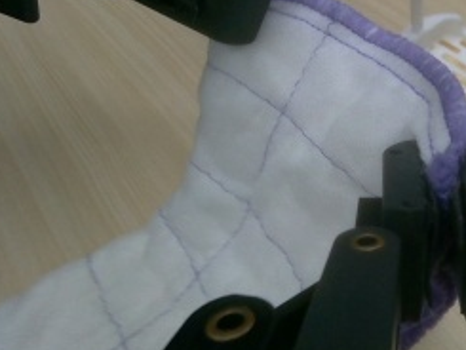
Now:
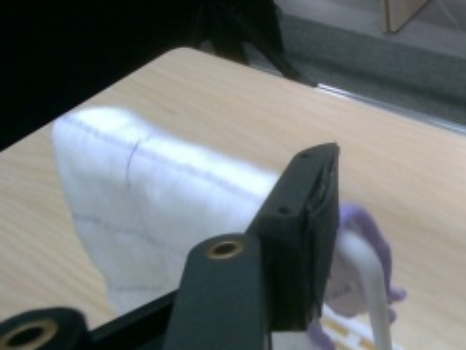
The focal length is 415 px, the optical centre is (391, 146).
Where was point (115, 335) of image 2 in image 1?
on the gripper
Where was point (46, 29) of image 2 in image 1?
out of view
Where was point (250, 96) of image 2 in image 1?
out of view
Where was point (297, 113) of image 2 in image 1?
out of view
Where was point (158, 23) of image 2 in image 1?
out of view
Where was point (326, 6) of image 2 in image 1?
out of view
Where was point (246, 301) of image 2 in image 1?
on the gripper
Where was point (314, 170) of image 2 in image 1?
on the gripper
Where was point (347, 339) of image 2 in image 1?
out of view
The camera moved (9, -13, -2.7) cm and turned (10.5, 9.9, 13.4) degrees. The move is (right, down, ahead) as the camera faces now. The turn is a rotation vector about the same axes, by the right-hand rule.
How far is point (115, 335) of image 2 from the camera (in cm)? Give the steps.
In image 1: it moves with the camera, so can't triangulate
Depth ≈ 5.9 cm
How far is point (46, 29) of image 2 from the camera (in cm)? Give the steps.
In image 1: out of view, so can't triangulate
Depth ≈ 104.7 cm
